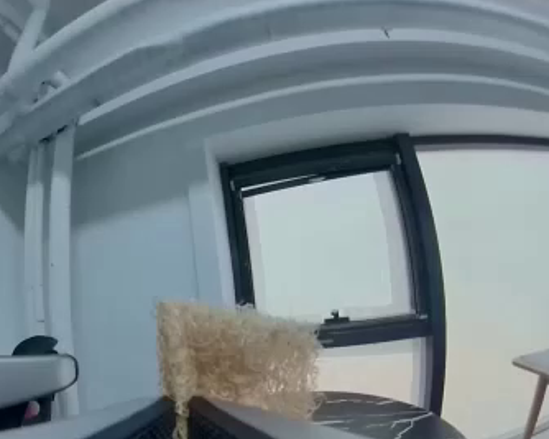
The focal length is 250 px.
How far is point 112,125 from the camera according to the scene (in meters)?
1.066

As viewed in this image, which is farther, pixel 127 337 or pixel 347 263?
pixel 347 263

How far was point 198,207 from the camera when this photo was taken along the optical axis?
3.151 feet

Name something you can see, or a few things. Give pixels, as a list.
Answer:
- sponge [235,351]

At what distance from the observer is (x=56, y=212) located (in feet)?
2.543

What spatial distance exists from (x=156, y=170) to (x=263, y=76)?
25.04 inches

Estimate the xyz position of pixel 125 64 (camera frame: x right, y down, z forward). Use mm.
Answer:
(-494, -609, 771)

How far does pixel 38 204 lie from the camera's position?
0.773m

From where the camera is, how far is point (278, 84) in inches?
43.89

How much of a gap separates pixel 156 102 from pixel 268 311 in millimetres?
1145

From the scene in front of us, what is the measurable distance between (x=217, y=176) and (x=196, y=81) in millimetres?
445

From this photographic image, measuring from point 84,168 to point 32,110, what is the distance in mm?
397

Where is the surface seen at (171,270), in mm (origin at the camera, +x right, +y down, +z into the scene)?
(-402, 198, 917)

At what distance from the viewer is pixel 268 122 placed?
105.5cm

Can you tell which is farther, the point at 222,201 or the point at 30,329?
the point at 222,201

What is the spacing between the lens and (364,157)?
132.2cm

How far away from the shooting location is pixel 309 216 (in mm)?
1300
